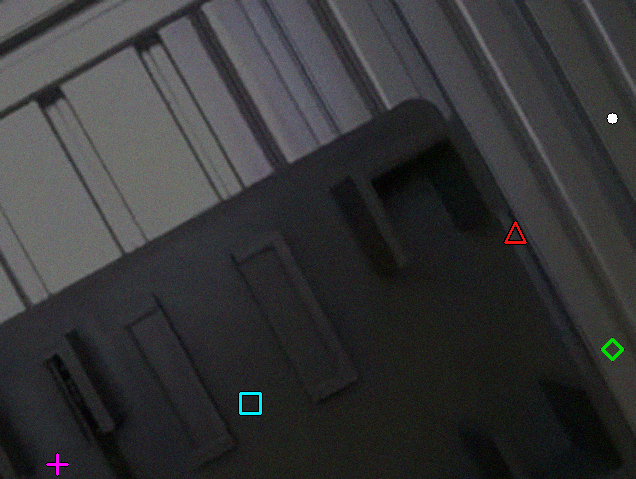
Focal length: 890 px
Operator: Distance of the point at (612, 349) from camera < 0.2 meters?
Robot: no
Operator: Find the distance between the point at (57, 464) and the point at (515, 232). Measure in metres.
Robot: about 0.18 meters
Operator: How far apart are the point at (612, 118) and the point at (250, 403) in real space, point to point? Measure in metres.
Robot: about 0.17 meters
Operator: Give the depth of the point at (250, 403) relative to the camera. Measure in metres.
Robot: about 0.30 meters
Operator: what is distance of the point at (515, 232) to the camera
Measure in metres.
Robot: about 0.33 meters
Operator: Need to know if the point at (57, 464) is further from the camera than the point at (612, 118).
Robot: no
